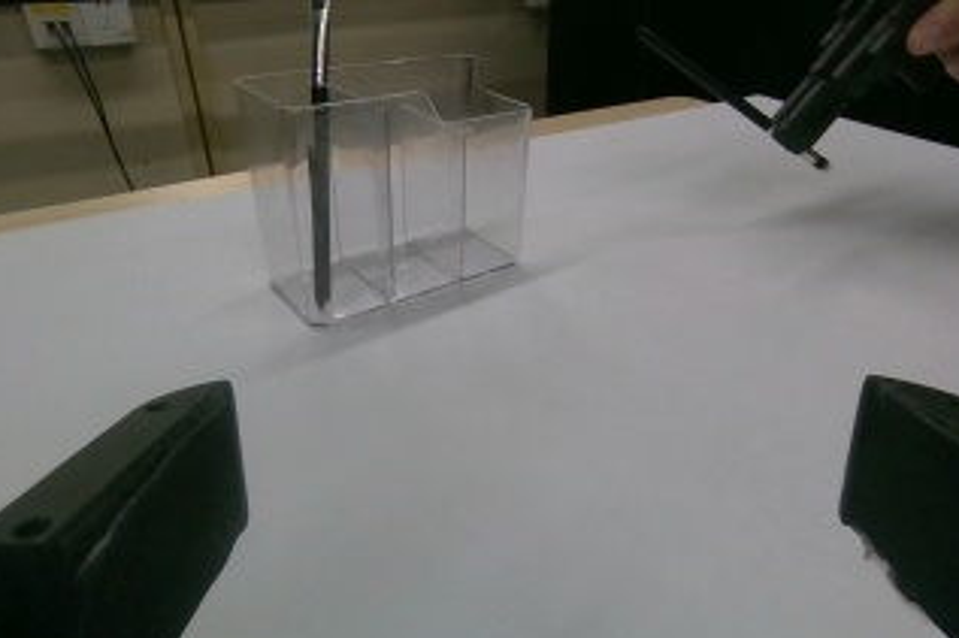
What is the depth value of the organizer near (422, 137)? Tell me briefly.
The z-distance from the camera to the organizer near (422, 137) is 0.287 m.
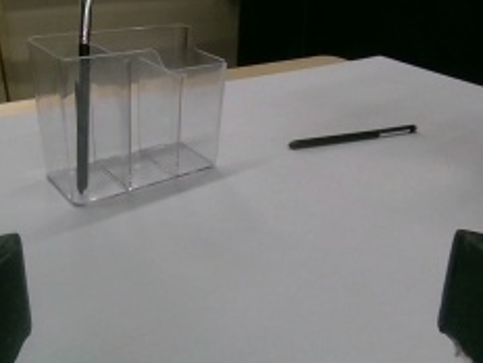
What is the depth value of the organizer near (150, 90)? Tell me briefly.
The z-distance from the camera to the organizer near (150, 90) is 0.297 m.
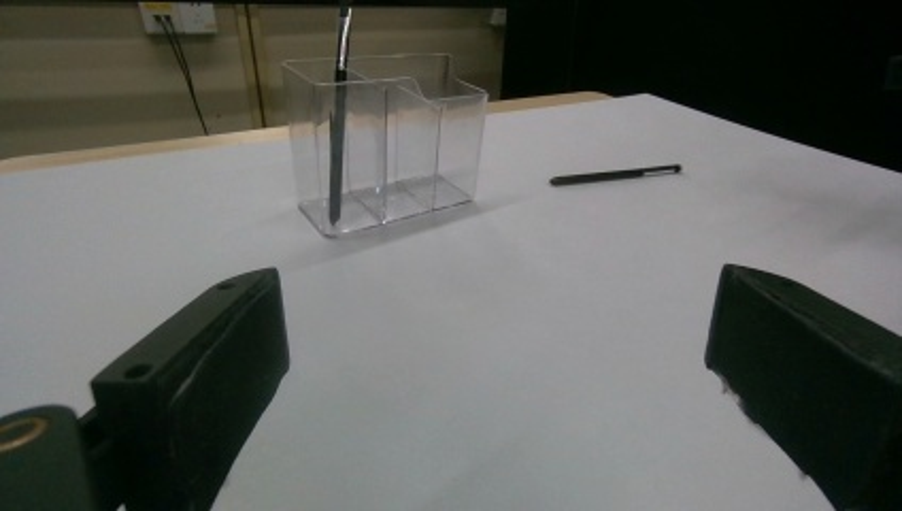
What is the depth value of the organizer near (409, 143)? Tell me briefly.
The z-distance from the camera to the organizer near (409, 143) is 0.303 m.
